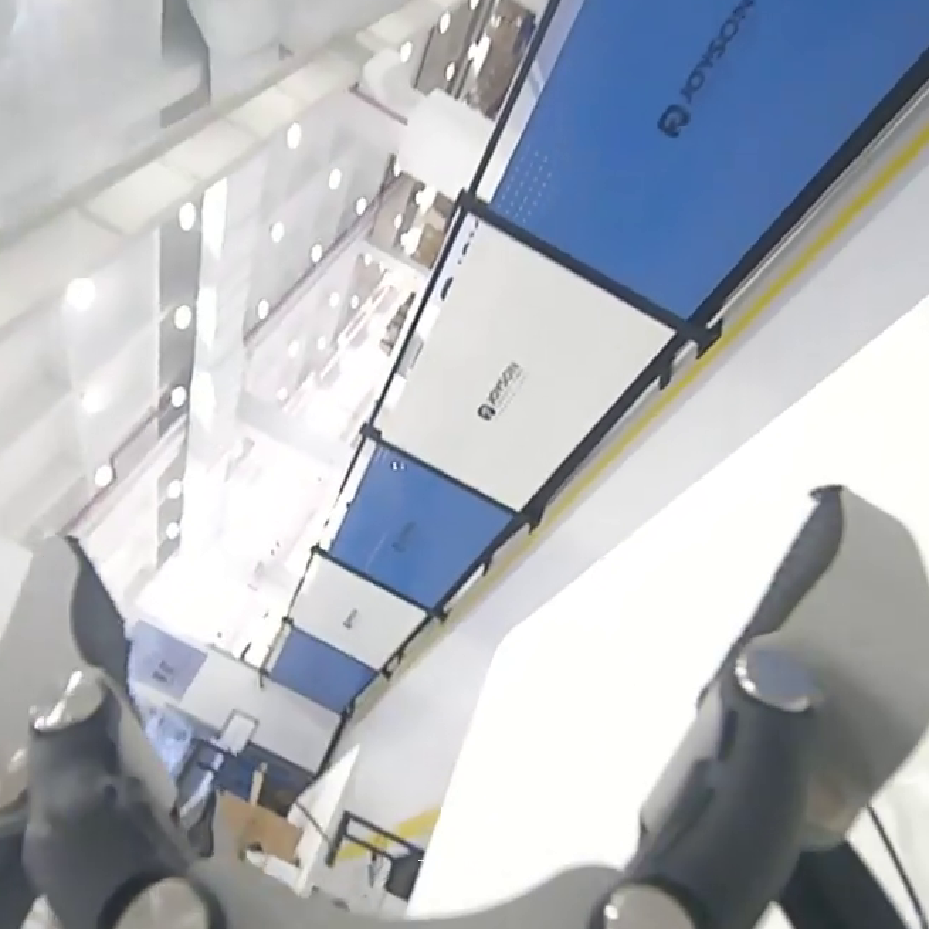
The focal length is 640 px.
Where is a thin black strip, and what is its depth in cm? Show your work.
Pixel: (471, 204)
Edges: (461, 200), (696, 337)
Span in pixels = √((696 - 461)² + (337 - 200)²) = 272 px
Physical span ≈ 104.1 cm
Distance = focal length × physical span / span in pixels = 640 × 104.1 / 272 = 244.9 cm
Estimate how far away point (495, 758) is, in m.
0.65
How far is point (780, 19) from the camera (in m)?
1.77
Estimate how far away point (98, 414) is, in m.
7.78
